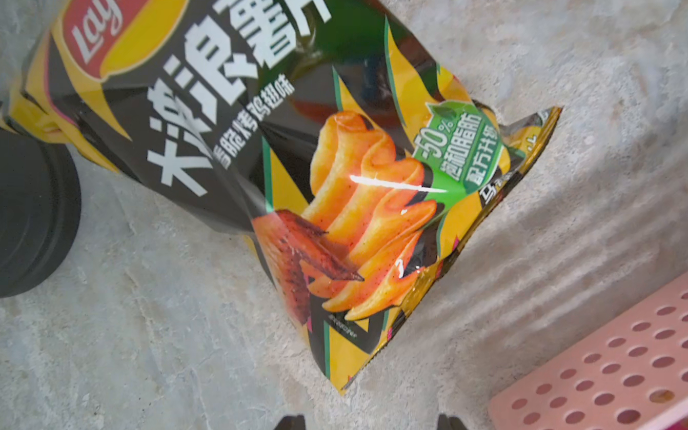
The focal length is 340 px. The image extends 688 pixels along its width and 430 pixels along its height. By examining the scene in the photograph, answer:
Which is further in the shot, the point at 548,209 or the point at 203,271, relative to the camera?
the point at 203,271

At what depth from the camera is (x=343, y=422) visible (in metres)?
0.201

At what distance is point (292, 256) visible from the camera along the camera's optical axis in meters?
0.125

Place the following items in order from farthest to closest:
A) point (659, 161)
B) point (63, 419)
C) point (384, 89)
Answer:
1. point (63, 419)
2. point (659, 161)
3. point (384, 89)

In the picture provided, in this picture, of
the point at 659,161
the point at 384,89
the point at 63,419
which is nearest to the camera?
the point at 384,89

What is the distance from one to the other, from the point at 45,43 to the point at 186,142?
0.228 feet

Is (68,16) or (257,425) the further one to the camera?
(257,425)

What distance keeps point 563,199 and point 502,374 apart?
0.103 m

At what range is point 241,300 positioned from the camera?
21.0cm

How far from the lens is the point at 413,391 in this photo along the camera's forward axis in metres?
0.197

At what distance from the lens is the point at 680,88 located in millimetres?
183

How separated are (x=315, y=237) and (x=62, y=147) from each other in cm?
18.7

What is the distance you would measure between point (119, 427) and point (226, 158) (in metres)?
0.190

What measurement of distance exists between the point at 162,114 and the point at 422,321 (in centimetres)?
15.9

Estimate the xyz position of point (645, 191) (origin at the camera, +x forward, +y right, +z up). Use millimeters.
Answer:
(184, 174, 12)

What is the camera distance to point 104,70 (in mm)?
139

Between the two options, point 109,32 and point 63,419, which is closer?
point 109,32

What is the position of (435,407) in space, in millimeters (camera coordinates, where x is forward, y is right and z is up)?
(195, 55, -107)

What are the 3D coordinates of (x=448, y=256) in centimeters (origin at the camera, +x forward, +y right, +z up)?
(13.5, 4.2, -1.6)

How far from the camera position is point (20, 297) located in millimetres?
224

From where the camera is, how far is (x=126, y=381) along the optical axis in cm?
21.6

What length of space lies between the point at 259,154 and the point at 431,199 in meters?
0.064

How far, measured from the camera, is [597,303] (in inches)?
7.31
